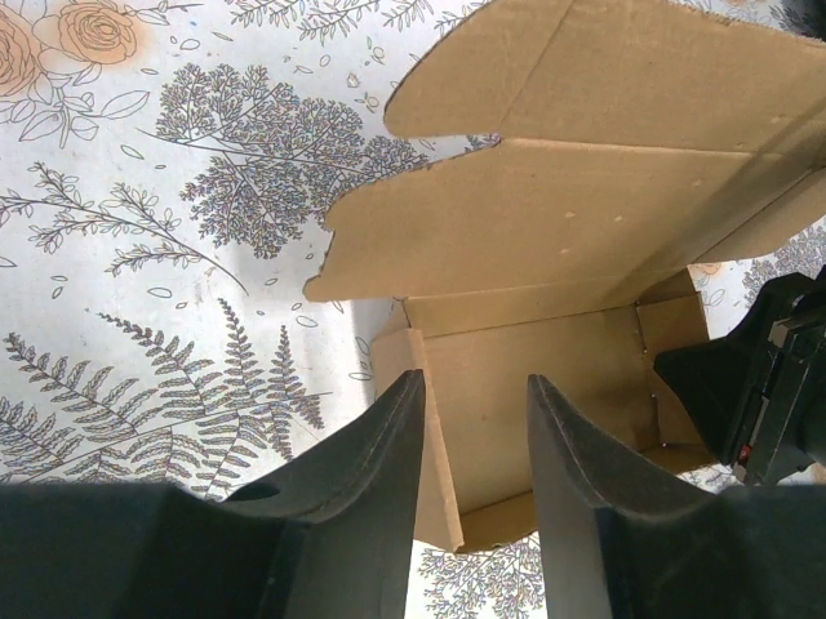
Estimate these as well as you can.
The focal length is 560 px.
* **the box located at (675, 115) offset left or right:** right by 0.055 m
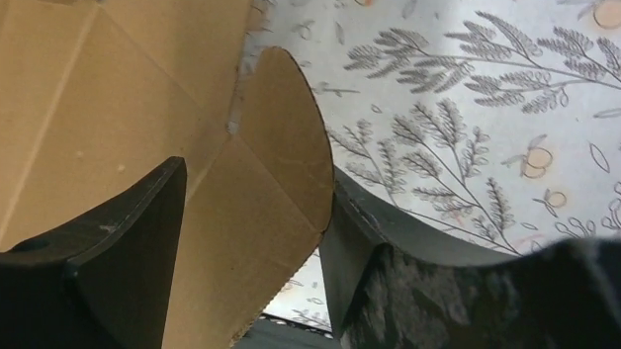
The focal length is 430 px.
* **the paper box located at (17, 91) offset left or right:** left by 0.117 m
